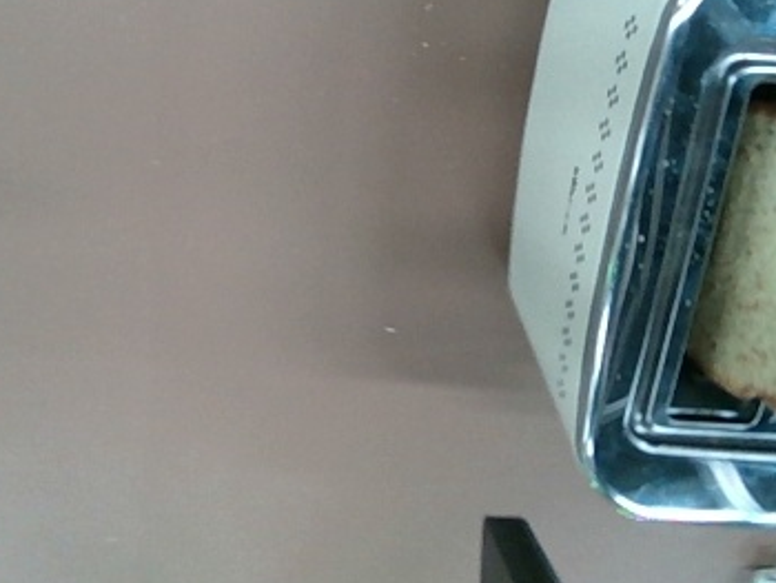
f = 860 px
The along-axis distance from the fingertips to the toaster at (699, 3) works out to 131 mm.
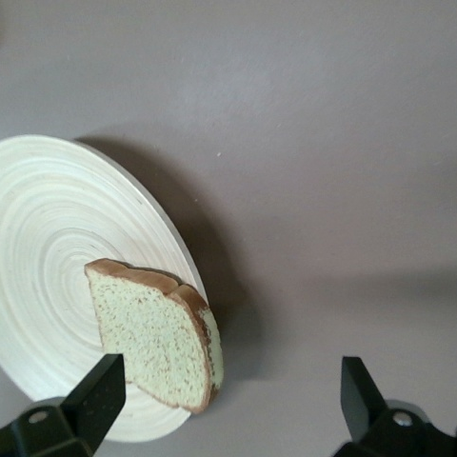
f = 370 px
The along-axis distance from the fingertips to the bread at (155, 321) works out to 117 mm.
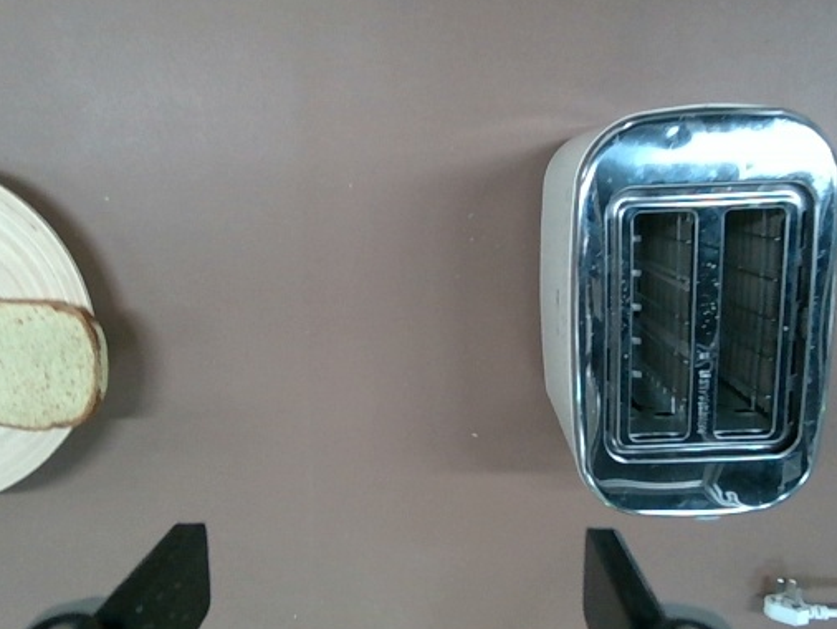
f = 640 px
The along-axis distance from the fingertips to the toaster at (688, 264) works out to 233 mm.
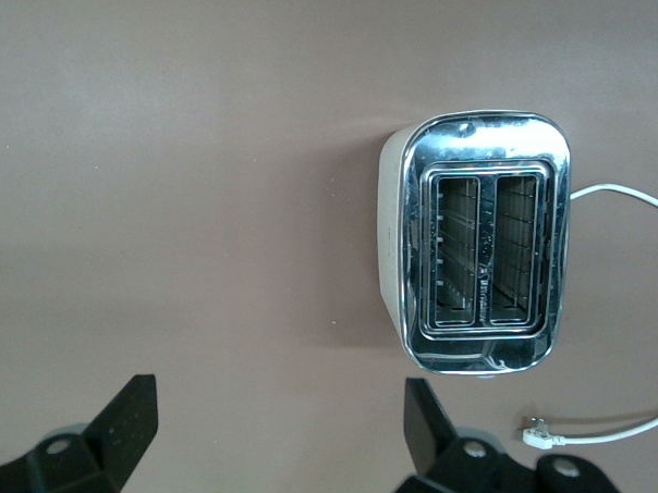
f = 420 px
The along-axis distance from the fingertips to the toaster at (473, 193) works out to 231 mm.
